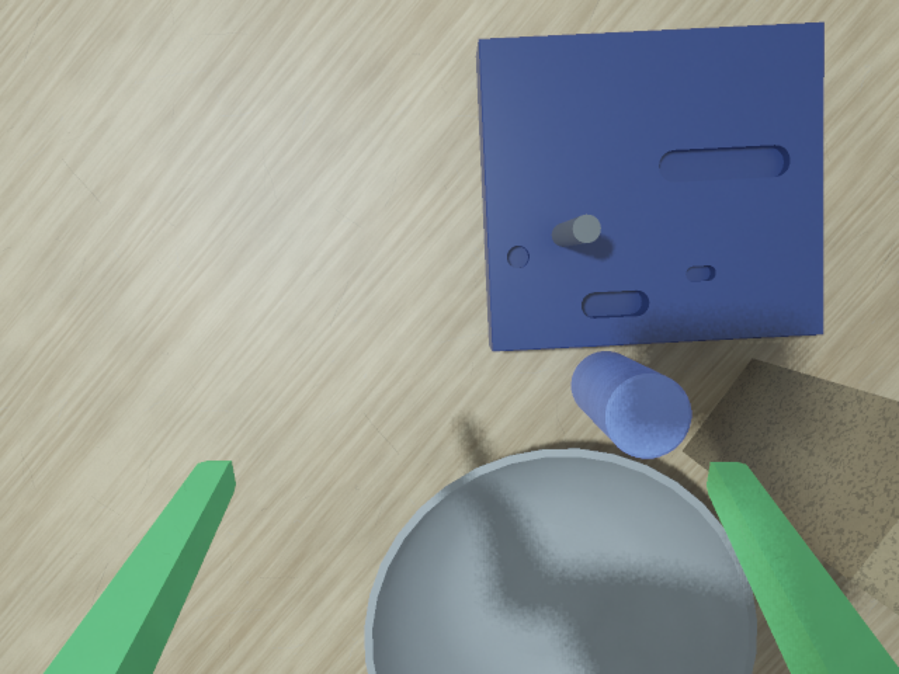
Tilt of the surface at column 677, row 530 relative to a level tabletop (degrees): 54 deg
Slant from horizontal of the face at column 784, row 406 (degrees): 90 deg
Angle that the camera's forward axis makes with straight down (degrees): 6 deg
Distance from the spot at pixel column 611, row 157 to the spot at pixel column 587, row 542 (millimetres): 161 millimeters
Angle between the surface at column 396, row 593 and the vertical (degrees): 30 deg
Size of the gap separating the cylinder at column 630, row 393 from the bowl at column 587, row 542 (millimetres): 5 millimeters
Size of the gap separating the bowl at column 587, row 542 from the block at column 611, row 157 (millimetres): 40 millimeters
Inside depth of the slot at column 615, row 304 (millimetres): 11 millimeters
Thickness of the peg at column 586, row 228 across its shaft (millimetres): 9 millimeters
